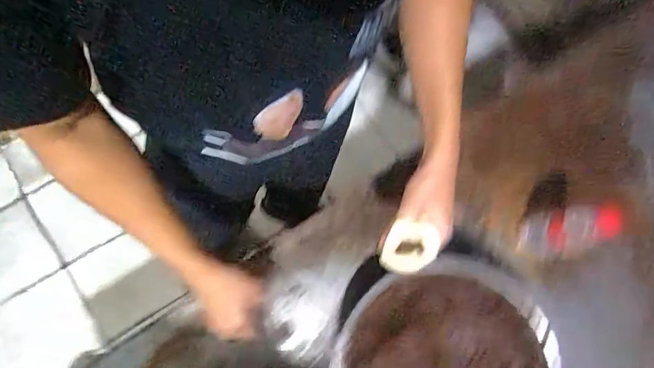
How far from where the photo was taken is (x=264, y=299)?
78.6 centimetres

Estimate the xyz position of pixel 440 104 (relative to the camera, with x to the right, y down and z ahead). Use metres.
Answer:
(0.140, -0.099, 0.534)

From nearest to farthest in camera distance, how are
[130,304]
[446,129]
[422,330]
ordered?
[446,129] < [422,330] < [130,304]

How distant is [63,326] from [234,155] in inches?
56.07

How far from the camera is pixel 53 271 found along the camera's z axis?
1.641m

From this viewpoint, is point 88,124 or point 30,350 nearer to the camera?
point 88,124

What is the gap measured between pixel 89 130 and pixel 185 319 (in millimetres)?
441

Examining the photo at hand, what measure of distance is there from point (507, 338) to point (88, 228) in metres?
1.508

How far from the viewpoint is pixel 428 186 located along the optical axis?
52.6cm

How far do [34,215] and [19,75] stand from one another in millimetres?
1500

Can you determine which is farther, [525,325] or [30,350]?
[30,350]

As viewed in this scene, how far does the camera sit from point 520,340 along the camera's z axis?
0.699m

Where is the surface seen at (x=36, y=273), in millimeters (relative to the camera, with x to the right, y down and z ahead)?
(-1086, 335, 1617)

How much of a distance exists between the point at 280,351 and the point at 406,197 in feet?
1.275

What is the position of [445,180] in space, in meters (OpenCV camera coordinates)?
(0.146, -0.005, 0.530)

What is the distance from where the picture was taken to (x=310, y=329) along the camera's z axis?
0.764 m

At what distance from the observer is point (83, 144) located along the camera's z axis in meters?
0.432

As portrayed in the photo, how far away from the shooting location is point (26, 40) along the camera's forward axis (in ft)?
1.123

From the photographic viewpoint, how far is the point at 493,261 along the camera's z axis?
0.833 metres

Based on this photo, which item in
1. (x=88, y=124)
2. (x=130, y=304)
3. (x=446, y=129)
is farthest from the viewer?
(x=130, y=304)

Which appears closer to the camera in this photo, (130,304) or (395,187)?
(395,187)

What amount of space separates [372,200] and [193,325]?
396 mm

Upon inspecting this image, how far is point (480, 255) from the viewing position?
0.845 m
